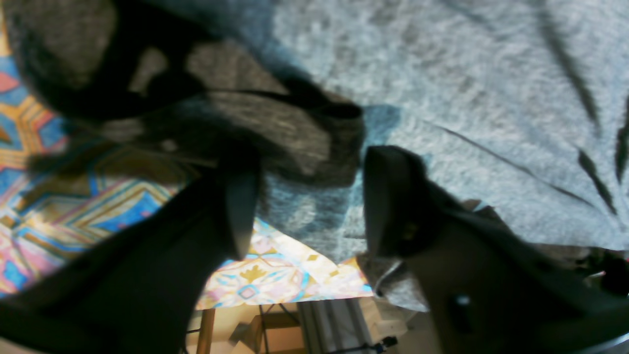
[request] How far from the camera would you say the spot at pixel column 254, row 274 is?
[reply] Around 172 millimeters
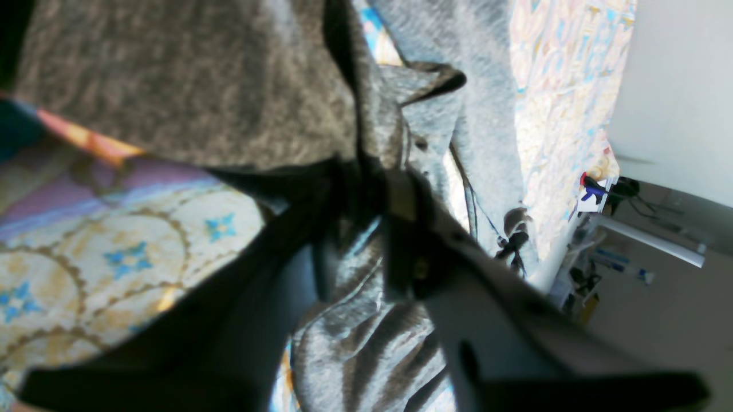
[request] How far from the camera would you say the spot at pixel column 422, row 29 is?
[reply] Around 160 millimeters
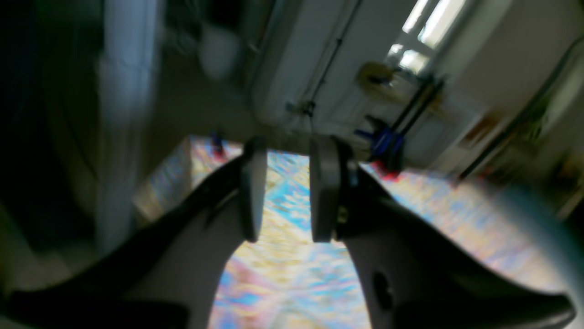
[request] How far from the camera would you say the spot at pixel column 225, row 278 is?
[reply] Around 248 millimeters
